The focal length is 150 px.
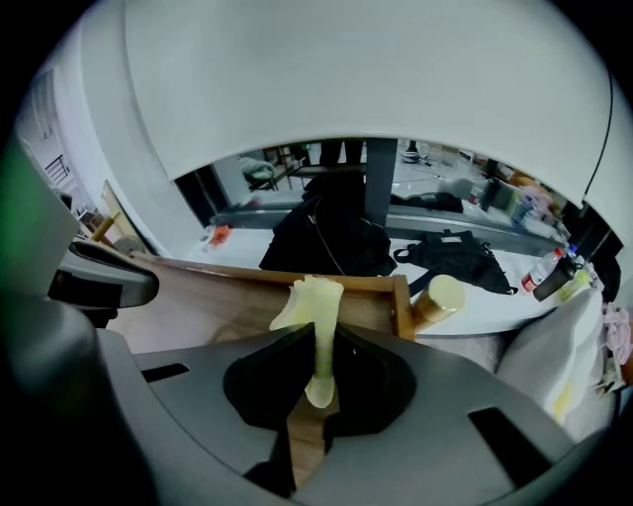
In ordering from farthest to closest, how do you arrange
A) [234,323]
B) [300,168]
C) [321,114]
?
[300,168] > [321,114] > [234,323]

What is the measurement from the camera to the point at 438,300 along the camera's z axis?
0.233 ft

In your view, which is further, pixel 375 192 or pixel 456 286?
pixel 375 192

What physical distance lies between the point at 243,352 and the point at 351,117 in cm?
37.4

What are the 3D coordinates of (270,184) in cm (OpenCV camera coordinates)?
(-48.5, -63.5, 129.9)

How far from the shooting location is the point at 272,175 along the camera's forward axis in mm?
1227

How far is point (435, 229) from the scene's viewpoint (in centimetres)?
48.1

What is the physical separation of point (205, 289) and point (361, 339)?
183 mm

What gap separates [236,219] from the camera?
71.4 cm

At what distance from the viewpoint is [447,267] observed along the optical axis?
0.394m

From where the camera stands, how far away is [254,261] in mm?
558

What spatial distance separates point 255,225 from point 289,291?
652 mm

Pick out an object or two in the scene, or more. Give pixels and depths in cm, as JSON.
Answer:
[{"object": "pale yellow cloth", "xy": [315, 295], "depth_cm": 11.6}]

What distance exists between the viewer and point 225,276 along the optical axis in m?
0.154

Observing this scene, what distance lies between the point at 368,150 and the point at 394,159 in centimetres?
6.8

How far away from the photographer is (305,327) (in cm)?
9.7

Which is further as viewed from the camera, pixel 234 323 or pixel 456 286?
pixel 234 323

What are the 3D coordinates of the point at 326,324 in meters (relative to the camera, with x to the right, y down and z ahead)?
(0.003, 0.050, 0.097)
